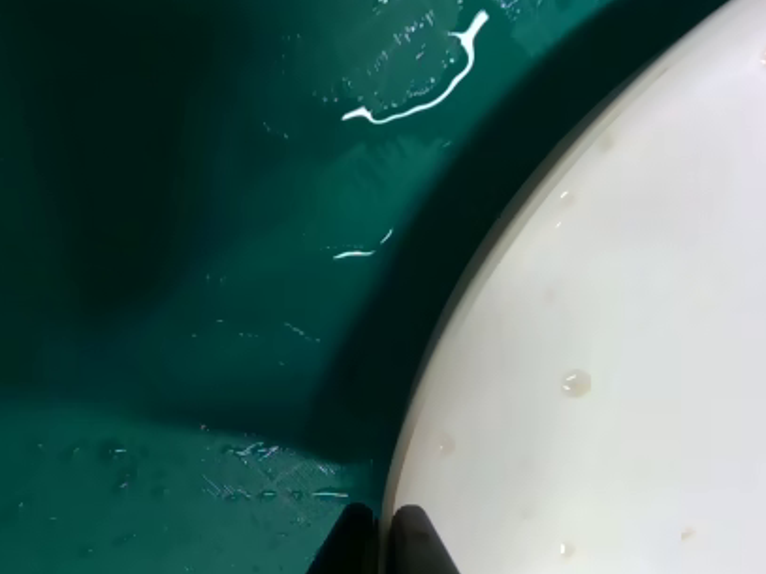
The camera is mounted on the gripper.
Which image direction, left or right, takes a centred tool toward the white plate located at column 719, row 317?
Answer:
right
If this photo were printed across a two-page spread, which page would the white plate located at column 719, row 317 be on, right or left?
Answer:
right
